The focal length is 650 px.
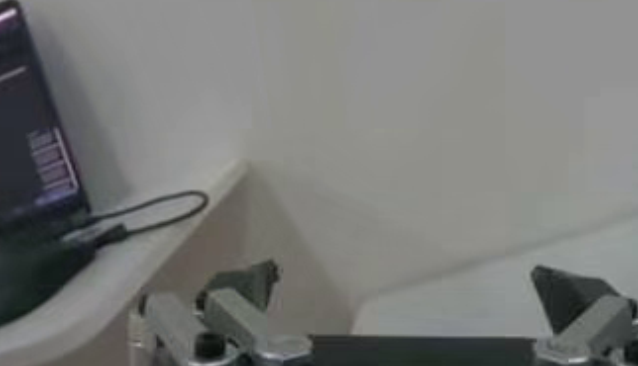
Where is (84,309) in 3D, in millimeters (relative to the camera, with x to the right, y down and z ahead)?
(-159, 85, 472)

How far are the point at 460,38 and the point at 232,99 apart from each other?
0.26 metres

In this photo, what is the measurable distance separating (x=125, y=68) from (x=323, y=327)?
0.38 m

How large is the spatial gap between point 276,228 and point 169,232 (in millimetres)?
218

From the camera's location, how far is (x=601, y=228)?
676mm

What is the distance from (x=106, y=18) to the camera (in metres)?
0.74

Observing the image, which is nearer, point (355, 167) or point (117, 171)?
point (355, 167)

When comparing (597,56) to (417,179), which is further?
(417,179)

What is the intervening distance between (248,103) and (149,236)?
21.0 cm

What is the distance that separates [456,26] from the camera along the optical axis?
0.65 m

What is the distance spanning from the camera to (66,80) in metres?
0.78

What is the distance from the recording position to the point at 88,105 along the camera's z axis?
78.0 cm

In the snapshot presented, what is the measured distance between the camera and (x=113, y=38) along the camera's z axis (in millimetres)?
744

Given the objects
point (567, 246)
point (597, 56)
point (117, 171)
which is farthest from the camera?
point (117, 171)

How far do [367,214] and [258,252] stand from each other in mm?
143

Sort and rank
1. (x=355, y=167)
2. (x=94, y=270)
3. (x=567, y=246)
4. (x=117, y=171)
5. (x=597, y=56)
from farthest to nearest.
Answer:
1. (x=117, y=171)
2. (x=355, y=167)
3. (x=567, y=246)
4. (x=597, y=56)
5. (x=94, y=270)

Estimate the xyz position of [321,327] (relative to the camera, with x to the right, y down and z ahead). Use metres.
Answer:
(0.006, 0.172, 0.808)

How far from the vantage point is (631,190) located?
66.2 centimetres

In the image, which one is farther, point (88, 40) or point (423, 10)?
point (88, 40)

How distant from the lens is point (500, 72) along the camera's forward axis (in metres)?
0.66

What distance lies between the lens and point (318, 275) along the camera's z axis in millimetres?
787

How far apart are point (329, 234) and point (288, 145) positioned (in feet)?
0.38

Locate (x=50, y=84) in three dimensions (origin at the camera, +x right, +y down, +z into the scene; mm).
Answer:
(-310, -116, 779)
